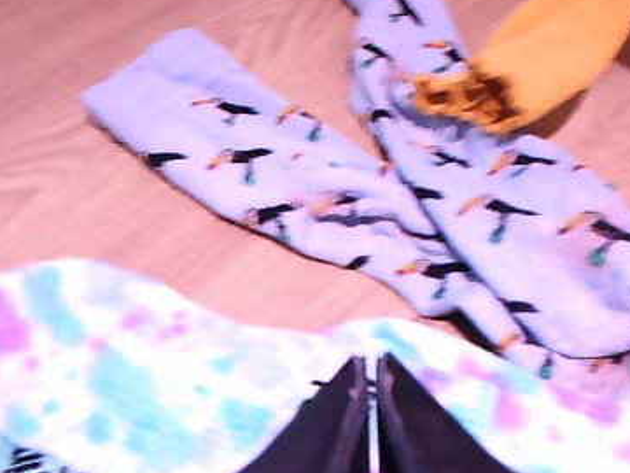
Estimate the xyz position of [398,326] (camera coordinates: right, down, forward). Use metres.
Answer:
(0.032, 0.034, 0.301)

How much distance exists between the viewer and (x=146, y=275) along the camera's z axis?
0.336m

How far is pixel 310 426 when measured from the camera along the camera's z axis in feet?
0.345

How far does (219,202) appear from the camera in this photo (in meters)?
0.353

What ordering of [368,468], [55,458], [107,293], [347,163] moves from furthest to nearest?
[347,163]
[107,293]
[55,458]
[368,468]

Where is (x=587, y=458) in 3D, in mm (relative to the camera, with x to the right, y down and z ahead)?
(94, 76, 274)

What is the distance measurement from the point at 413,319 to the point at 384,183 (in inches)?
2.47

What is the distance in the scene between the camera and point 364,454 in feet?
0.378

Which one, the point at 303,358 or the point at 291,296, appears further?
the point at 291,296

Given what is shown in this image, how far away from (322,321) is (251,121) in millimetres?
114

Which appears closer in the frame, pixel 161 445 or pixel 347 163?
pixel 161 445

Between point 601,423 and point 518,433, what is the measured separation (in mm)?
29

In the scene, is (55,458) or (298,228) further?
(298,228)

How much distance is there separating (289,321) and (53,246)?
108 millimetres

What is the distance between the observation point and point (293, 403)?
278 millimetres

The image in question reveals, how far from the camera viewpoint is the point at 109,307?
0.310 m

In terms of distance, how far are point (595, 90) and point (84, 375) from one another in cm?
29.5

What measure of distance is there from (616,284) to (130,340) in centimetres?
18.3

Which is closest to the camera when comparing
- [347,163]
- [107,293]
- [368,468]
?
[368,468]

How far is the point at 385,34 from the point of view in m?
0.411

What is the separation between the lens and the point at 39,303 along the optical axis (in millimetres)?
307

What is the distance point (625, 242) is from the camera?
0.965ft

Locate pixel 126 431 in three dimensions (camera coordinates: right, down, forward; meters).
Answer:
(-0.065, 0.067, 0.280)
